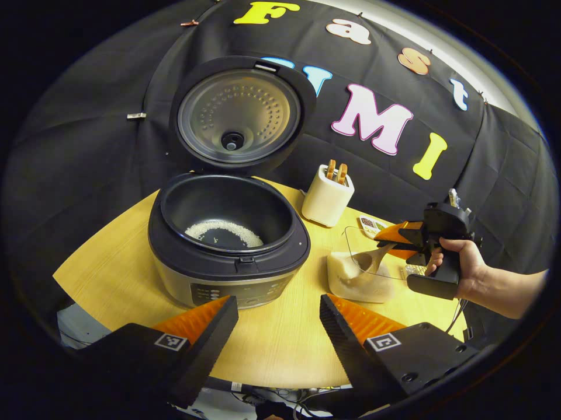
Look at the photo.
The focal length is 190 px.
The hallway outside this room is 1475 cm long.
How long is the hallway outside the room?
The hallway outside the room is 1475 cm long.
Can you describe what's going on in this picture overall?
A wooden table stands in front of a black cloth backdrop decorated with colourful letters, with an open cooking appliance on the left. On the right, a person's hand holds a black gripper with orange fingers over a clear container. Another pair of black and orange gripper jaws reaches in from the bottom of the view.
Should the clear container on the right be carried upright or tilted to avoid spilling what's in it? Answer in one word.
Upright
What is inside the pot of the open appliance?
There are white grains that look like rice in the bottom of the pot.
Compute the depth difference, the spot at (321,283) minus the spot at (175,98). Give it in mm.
178
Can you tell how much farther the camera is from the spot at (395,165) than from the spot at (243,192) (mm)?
421
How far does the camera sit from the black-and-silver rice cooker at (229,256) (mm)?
185
